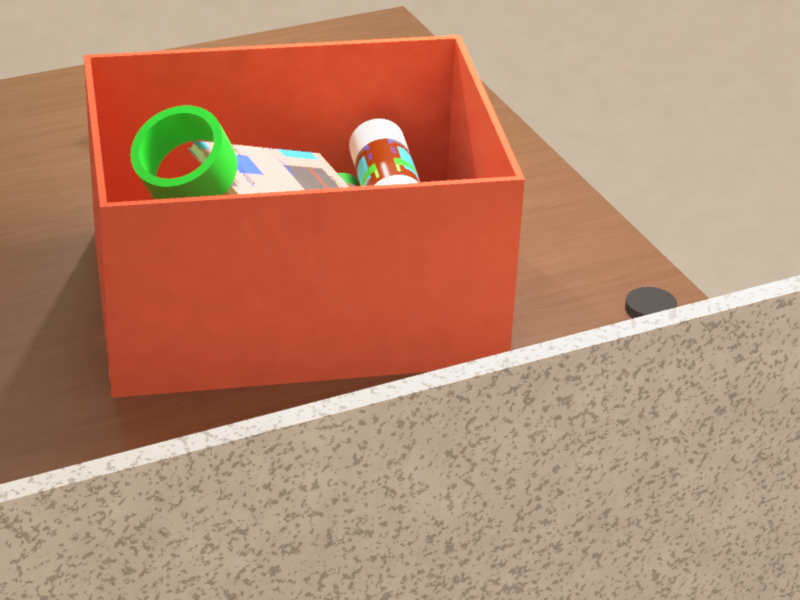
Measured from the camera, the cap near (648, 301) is 2.08 m away.
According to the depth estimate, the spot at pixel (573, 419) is 1.72 m from the camera.
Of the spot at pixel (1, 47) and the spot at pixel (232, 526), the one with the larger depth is the spot at pixel (1, 47).
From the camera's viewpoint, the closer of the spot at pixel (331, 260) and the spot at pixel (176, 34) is the spot at pixel (331, 260).
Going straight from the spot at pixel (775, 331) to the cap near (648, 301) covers 0.32 m.
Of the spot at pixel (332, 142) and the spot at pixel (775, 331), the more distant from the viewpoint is the spot at pixel (332, 142).
